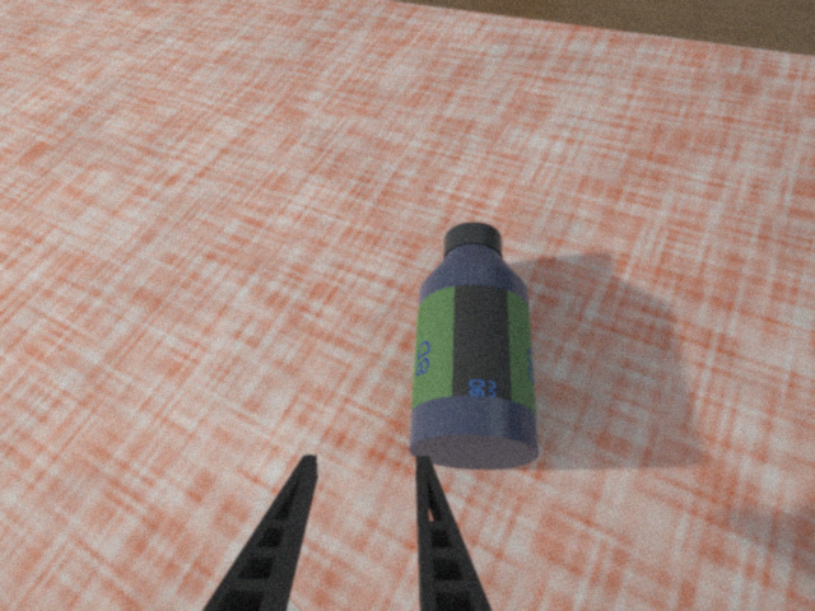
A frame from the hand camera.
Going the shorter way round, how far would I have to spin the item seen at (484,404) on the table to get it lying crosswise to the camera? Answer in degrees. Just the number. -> 86
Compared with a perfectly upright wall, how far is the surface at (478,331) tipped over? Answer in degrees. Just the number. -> 83
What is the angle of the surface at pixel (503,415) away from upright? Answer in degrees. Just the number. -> 61
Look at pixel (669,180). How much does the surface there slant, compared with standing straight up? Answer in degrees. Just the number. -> 90
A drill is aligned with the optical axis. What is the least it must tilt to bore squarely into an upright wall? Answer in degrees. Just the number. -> 57
